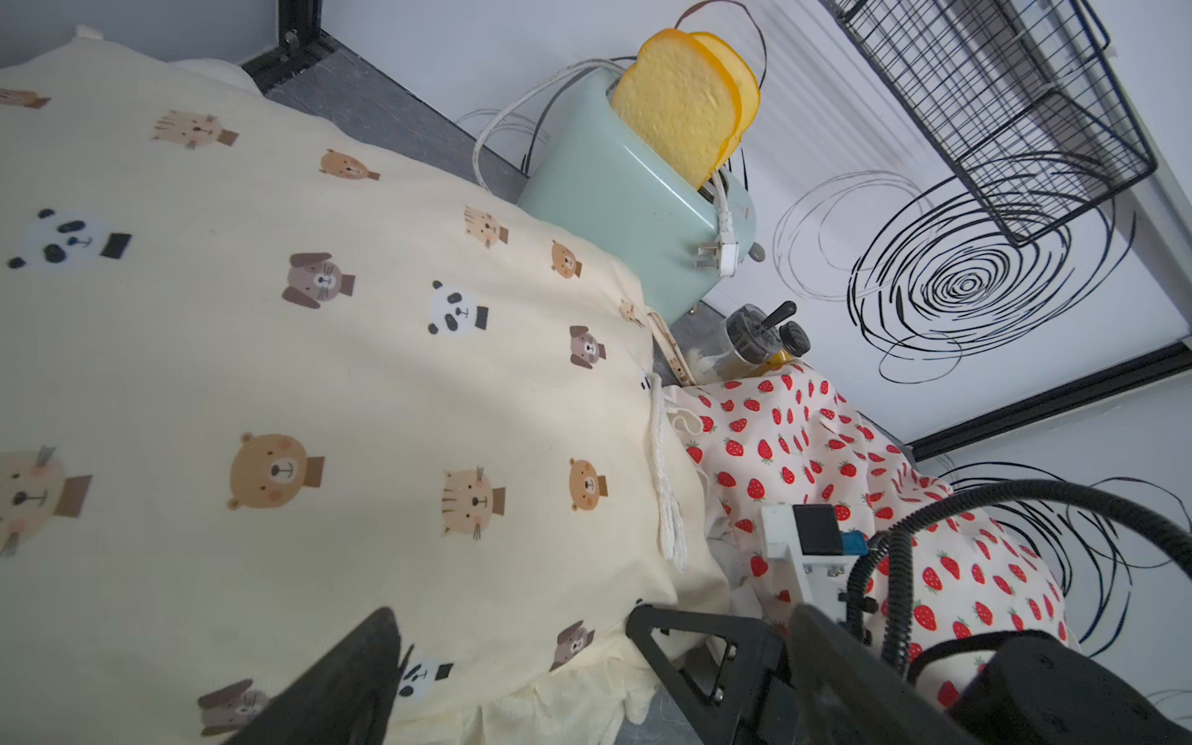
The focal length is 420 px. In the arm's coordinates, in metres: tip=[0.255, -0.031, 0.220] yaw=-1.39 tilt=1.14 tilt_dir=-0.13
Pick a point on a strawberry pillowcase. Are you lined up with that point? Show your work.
Strawberry pillowcase: pixel (784, 443)
Spot straight below the gripper: (446, 635)
Offset right in the image ≈ 0.326 m
Offset up in the image ≈ 0.168 m
Image right, in the arm's axes = (cos(yaw), sin(yaw)) = (cos(-1.39), sin(-1.39)) = (0.180, -0.984)
Image up, in the arm's axes = (-sin(yaw), cos(yaw)) = (0.984, 0.180)
Move = offset right * image right + offset up * image up = 0.326 * (0.180, -0.984) + 0.168 * (0.984, 0.180) = (0.224, -0.291) m
Goal = tip + move = (0.255, -0.031) + (0.224, -0.291) = (0.479, -0.322) m
Length of the move = sqrt(0.224^2 + (-0.291)^2) = 0.367 m
Lined up (within 0.02 m)? 0.367 >= 0.02, so no
